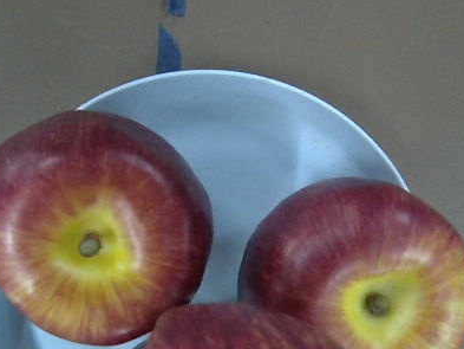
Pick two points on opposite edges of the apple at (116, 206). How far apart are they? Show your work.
True size ≈ 6.8 cm
Edge pixels: (3, 290), (182, 157)
Size in the image = sqrt((182 - 3)^2 + (290 - 157)^2) = 223 px
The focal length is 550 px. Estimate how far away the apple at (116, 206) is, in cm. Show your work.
Depth = focal length * true size / size in the image = 550 * 6.8 / 223 = 16.8 cm
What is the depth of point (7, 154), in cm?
16.5
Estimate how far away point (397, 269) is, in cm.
16.6
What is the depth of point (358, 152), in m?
0.21
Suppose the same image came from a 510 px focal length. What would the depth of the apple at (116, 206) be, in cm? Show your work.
Depth = focal length * true size / size in the image = 510 * 6.8 / 223 = 15.6 cm
